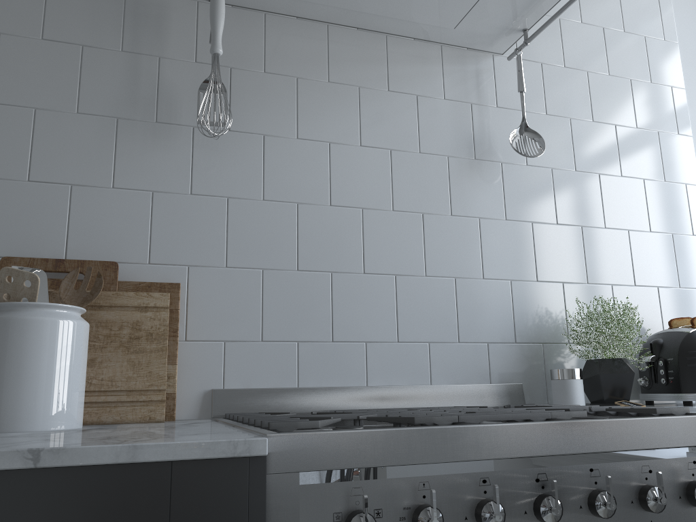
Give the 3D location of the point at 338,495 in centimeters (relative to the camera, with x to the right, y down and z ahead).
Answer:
(-1, 29, 74)

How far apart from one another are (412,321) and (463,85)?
69cm

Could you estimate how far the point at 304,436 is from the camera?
2.45 feet

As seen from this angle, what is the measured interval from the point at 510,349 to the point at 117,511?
44.6 inches

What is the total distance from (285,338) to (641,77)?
143cm

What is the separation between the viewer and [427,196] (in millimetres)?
1581

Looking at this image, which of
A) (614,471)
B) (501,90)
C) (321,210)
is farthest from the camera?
(501,90)

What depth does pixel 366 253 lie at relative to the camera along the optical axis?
149 cm

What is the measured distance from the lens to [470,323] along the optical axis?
1542 millimetres

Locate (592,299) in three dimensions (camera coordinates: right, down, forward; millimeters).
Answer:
(682, 107, 1682)

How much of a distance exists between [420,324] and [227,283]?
1.59 ft

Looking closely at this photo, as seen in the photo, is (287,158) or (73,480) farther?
(287,158)

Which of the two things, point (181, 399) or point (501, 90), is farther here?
point (501, 90)

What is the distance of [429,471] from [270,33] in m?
1.17

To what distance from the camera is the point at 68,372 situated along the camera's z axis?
1.00 metres

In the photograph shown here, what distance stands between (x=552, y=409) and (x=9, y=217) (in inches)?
45.0

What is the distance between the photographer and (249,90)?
4.86 ft

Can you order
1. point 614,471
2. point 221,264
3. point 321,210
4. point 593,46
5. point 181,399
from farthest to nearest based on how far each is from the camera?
point 593,46 → point 321,210 → point 221,264 → point 181,399 → point 614,471

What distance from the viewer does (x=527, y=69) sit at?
5.84ft

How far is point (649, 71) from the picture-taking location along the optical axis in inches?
76.7

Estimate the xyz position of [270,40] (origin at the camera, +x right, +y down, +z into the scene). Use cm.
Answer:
(-20, -56, 153)

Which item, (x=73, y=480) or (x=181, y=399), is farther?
(x=181, y=399)

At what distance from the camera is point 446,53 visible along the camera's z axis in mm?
1697
